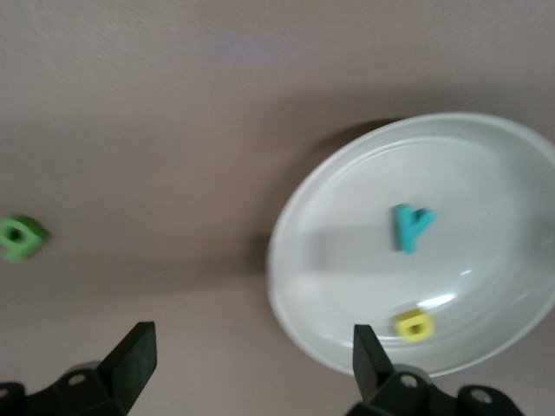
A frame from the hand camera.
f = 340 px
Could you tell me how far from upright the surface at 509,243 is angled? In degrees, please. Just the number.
73

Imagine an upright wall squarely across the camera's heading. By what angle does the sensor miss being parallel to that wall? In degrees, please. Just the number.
68

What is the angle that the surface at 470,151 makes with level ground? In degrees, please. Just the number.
23

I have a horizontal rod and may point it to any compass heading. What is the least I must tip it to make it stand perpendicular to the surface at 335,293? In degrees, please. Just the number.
82

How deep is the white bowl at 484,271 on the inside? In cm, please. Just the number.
2.0

